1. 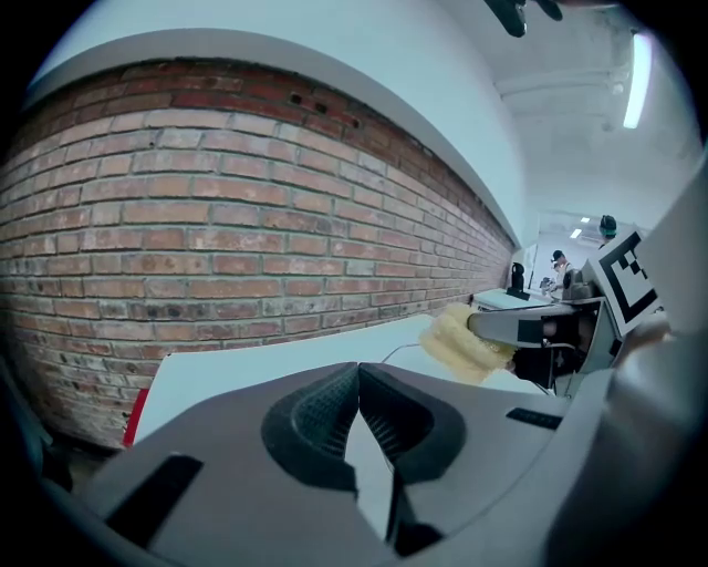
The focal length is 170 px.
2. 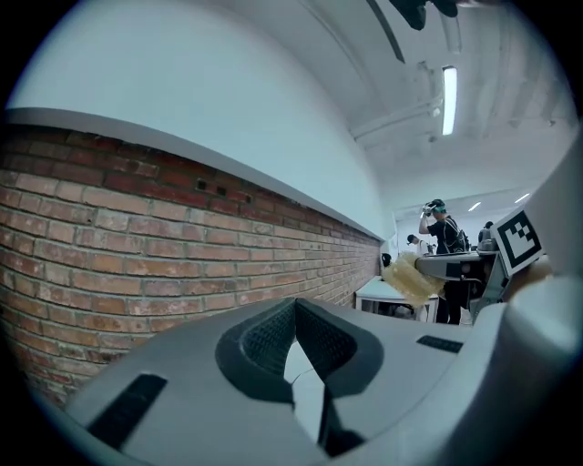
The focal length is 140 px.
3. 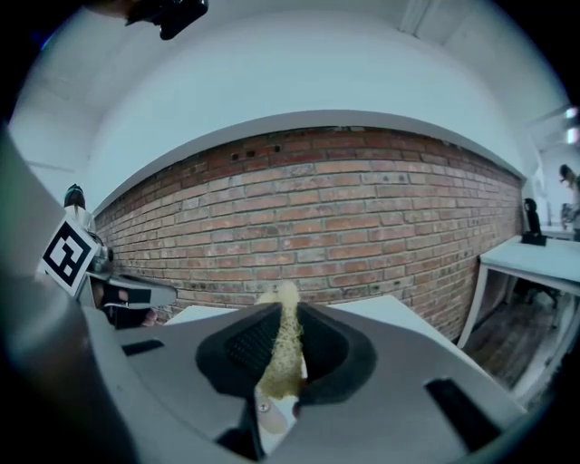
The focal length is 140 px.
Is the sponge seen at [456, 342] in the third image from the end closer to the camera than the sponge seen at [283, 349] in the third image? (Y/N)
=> N
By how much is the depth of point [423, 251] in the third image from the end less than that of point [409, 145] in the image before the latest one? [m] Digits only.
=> 1.302
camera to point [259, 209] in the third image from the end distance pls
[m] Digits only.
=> 0.349
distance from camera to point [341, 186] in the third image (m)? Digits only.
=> 0.513
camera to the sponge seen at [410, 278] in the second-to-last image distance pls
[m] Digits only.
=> 0.179
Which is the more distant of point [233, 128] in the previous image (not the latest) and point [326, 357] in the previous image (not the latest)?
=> point [233, 128] in the previous image (not the latest)
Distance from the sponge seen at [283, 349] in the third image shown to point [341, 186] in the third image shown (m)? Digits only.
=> 0.550
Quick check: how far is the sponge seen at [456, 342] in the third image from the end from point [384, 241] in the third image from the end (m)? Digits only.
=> 0.463
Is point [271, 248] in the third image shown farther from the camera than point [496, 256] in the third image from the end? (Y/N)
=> N
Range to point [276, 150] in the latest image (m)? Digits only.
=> 0.526
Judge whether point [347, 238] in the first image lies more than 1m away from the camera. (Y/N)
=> N
